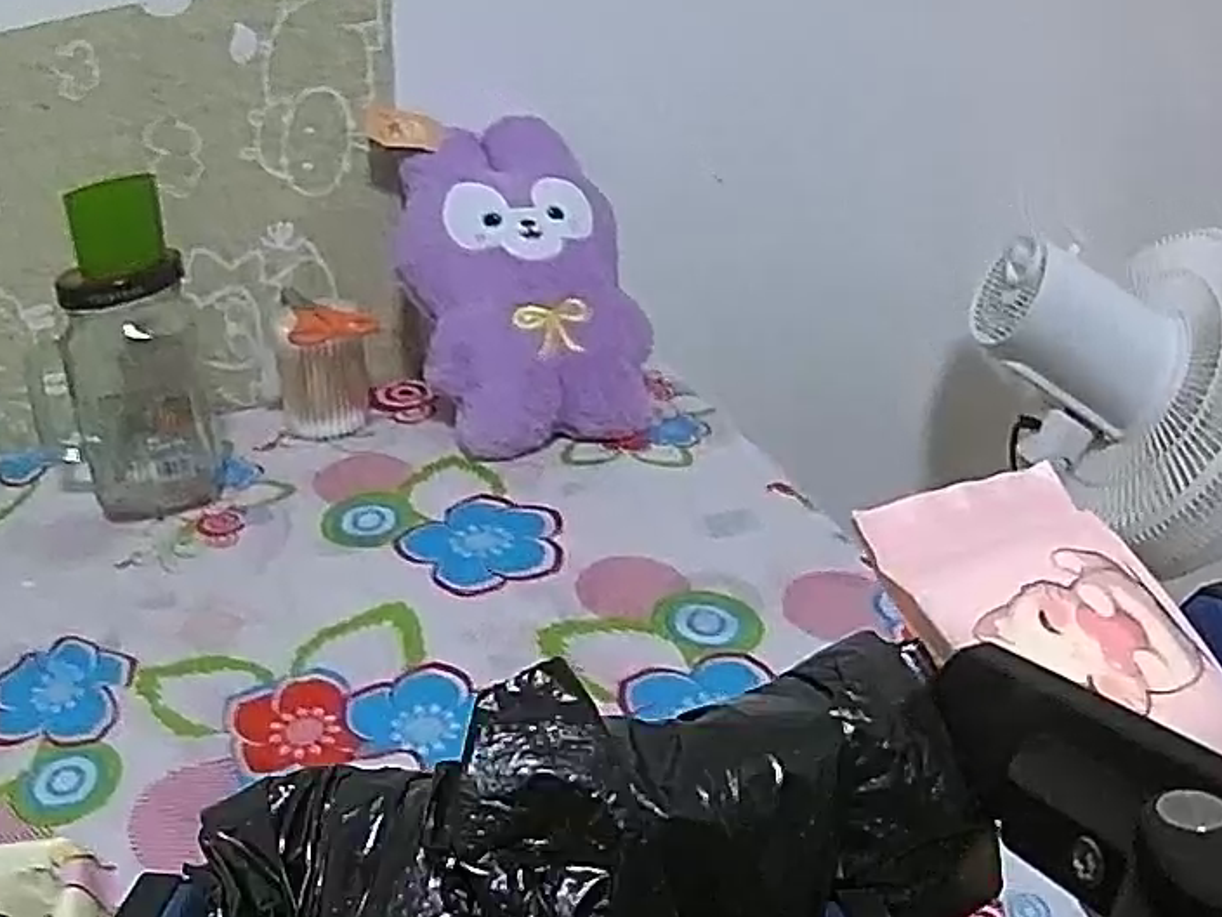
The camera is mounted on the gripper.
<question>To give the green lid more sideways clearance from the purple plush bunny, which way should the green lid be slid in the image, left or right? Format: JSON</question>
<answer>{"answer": "left"}</answer>
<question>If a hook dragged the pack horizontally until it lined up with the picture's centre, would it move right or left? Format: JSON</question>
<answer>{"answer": "left"}</answer>
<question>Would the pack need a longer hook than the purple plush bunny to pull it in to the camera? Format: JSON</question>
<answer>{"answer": "no"}</answer>
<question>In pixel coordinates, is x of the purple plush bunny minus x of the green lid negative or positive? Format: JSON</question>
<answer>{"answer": "positive"}</answer>
